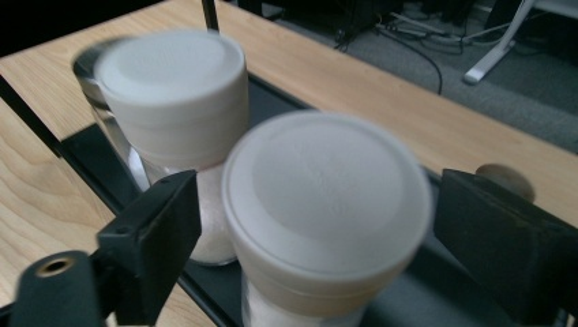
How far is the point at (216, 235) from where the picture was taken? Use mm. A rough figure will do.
164
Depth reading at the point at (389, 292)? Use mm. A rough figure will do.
186
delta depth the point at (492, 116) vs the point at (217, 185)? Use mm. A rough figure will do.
1209
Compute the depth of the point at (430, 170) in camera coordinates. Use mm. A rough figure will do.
251
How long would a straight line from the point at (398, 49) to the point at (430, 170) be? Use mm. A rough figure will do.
1717
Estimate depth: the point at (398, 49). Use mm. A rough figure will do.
1739
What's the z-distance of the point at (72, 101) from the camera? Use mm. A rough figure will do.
308
